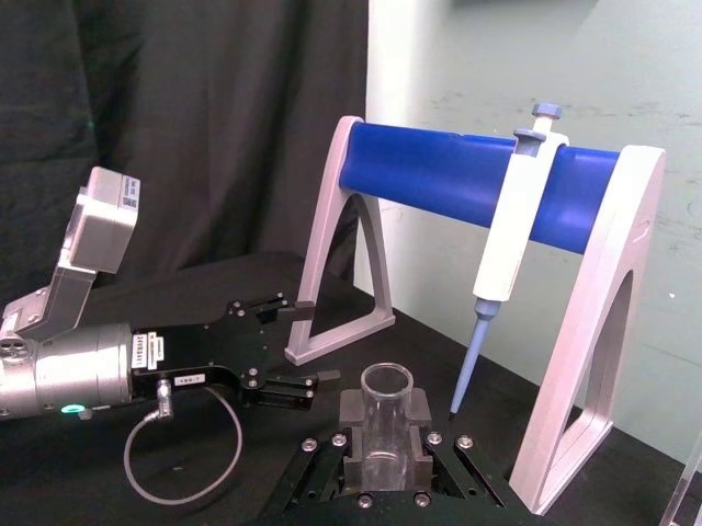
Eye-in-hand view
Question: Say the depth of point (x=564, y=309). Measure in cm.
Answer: 74.5 cm from the camera.

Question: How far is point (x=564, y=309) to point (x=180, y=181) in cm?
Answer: They're about 68.7 cm apart.

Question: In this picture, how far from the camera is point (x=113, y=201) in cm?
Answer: It's about 21.4 cm away.

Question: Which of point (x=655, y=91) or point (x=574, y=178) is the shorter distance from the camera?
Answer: It looks like point (x=574, y=178) is nearer.

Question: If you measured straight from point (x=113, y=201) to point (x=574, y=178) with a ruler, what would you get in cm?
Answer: Around 28.2 cm.

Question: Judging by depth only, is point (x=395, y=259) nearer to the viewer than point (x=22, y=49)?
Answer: No

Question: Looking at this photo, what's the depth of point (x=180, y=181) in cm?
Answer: I'd say 71.1 cm.

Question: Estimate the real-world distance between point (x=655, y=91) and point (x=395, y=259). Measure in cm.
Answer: About 59.4 cm.

